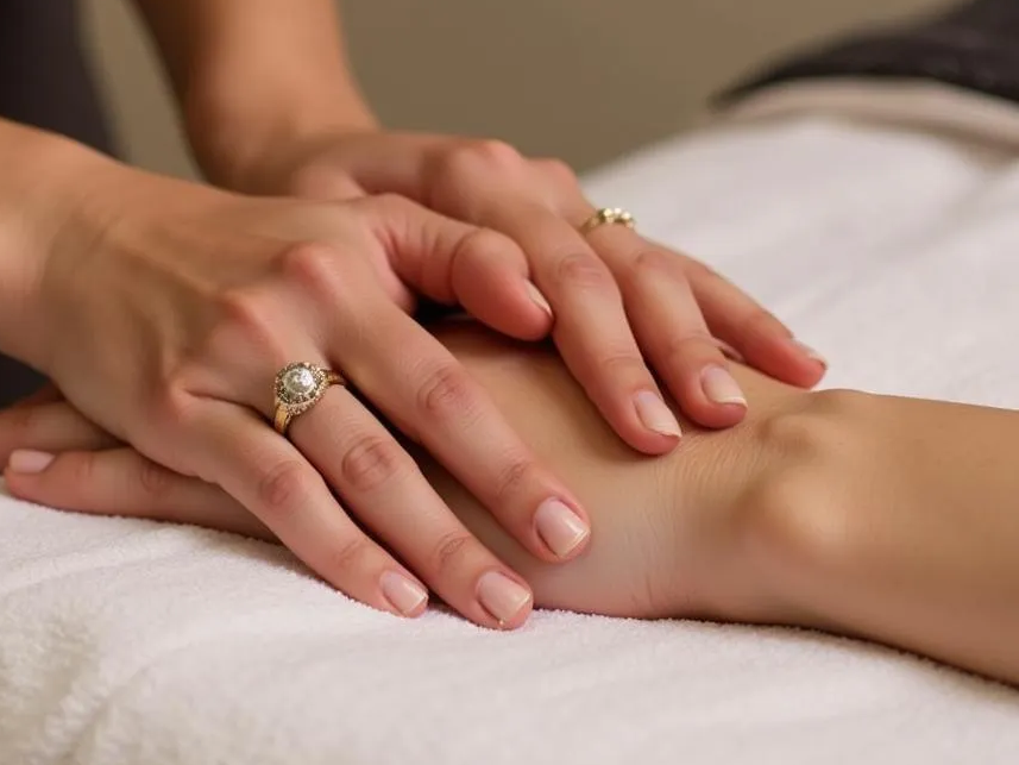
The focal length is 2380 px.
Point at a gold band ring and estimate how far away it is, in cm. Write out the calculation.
Position in the image: (301, 390)
Opposite edges: (272, 422), (325, 368)
Size in pixels = √((325 - 272)² + (422 - 368)²) = 76 px
True size ≈ 1.8 cm
Depth = focal length · true size / size in pixels = 2380 · 1.8 / 76 = 56.4 cm
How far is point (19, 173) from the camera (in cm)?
60.9
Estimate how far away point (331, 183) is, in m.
0.658
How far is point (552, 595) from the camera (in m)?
0.543
